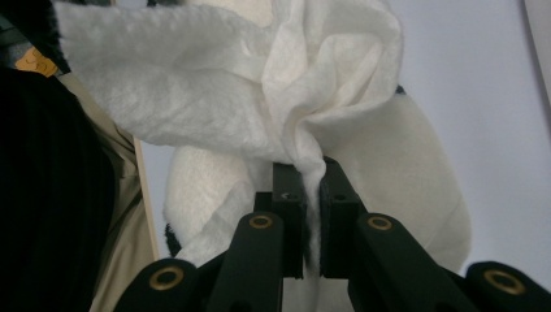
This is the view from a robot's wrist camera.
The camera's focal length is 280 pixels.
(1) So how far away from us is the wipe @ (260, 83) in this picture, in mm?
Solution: 130 mm
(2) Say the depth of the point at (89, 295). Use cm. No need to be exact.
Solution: 32 cm
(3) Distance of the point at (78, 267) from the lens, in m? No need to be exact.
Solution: 0.31 m
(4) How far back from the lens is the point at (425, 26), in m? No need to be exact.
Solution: 0.25 m
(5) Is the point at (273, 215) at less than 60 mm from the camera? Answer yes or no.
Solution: No
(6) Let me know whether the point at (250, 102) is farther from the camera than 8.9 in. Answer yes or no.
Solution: No
